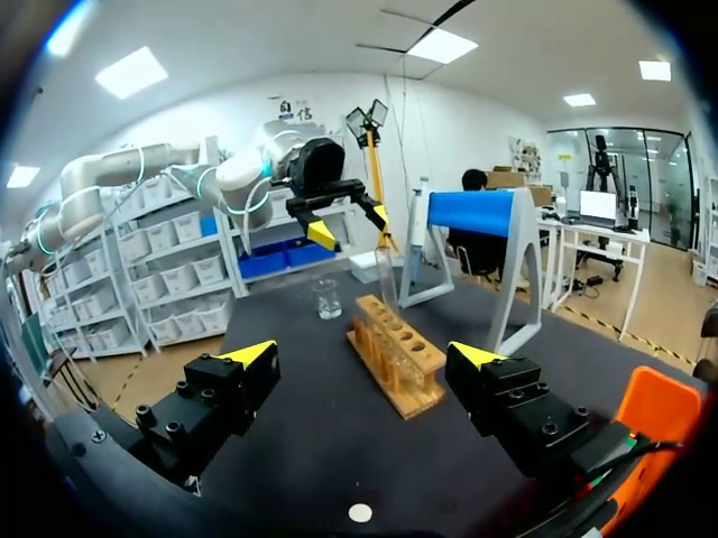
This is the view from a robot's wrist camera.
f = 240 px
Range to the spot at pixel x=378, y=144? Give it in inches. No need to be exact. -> That's 99in.
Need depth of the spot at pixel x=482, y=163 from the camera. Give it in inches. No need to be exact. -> About 124in from the camera.
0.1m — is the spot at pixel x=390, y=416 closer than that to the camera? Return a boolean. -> False
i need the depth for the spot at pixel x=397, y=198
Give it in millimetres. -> Roughly 2727mm.
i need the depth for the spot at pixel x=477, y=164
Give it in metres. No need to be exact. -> Roughly 3.11m from the viewpoint.
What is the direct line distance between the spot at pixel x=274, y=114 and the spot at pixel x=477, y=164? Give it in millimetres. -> My estimate is 2892mm.
